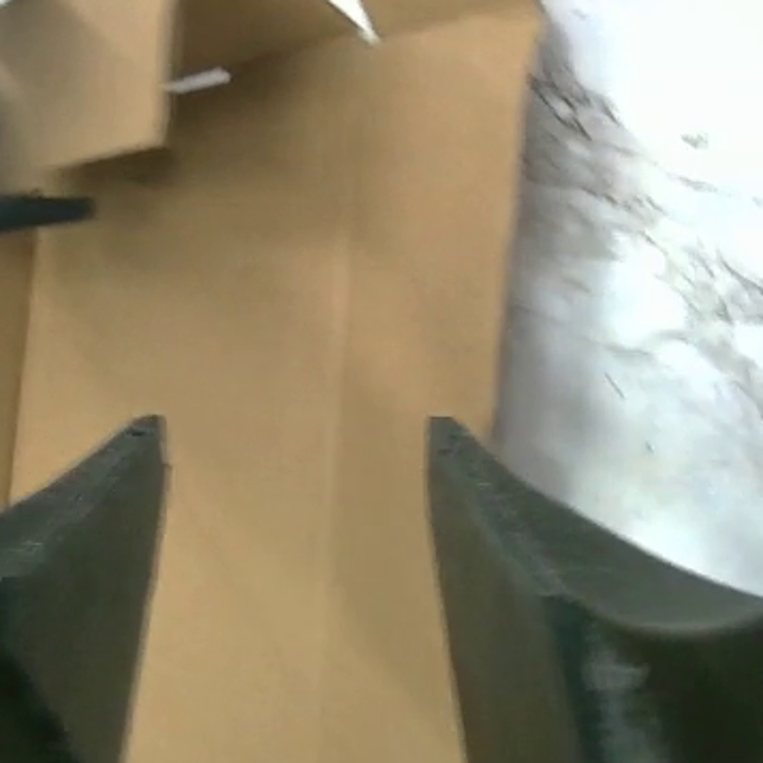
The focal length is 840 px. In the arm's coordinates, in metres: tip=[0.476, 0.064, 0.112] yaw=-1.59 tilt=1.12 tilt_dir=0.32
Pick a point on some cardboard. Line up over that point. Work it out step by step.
Cardboard: at (281, 283)
Spot straight below the gripper: (507, 439)
Offset right in the image ≈ -0.068 m
Offset up in the image ≈ 0.050 m
Image right, in the arm's axes = (cos(yaw), sin(yaw)) = (cos(-1.59), sin(-1.59)) = (-0.019, -1.000)
Image up, in the arm's axes = (-sin(yaw), cos(yaw)) = (1.000, -0.019)
Move = offset right × image right + offset up × image up = -0.068 × (-0.019, -1.000) + 0.050 × (1.000, -0.019) = (0.051, 0.067) m
New position = tip + move = (0.476, 0.064) + (0.051, 0.067) = (0.527, 0.131) m
Distance to move = √(0.051² + 0.067²) = 0.084 m
Lined up to begin with (within 0.02 m)? 0.084 ≥ 0.02, so no
